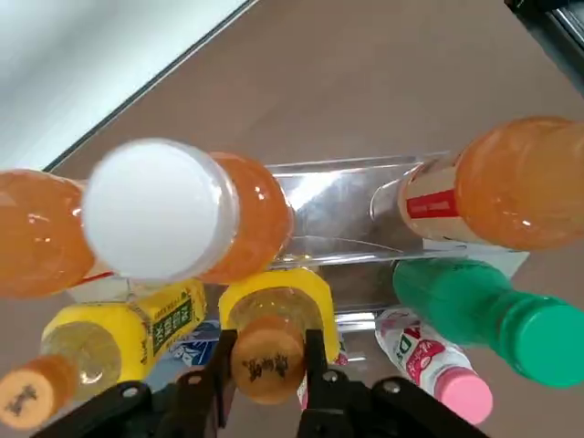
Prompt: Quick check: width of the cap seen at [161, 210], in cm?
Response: 4.0 cm

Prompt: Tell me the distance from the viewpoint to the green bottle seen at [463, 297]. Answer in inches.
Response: 9.4 in

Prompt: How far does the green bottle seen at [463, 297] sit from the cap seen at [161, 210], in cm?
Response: 21.8 cm

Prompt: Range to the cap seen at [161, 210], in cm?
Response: 9.0 cm

